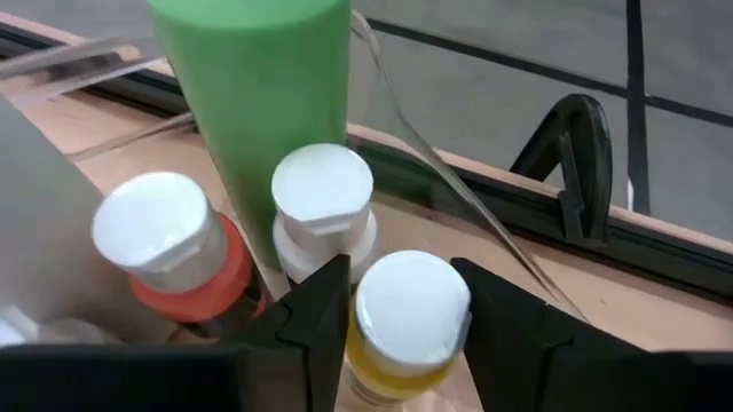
If a scanner swept across the photo starting from its right edge, which would it reach first, the tall green bottle seen at column 258, row 50 or the small yellow bottle seen at column 410, row 316?
[1] the small yellow bottle
[2] the tall green bottle
[1]

If you average the pixel positions of the small yellow bottle seen at column 410, row 316 and the tall green bottle seen at column 258, row 50, is the result to the left or right of the small yellow bottle seen at column 410, row 316?
[1] left
[2] right
[1]

If the photo is rotated 90 degrees clockwise, which ends up farther right: the tall green bottle seen at column 258, row 50 or the small yellow bottle seen at column 410, row 316?
[1] the small yellow bottle
[2] the tall green bottle
[2]

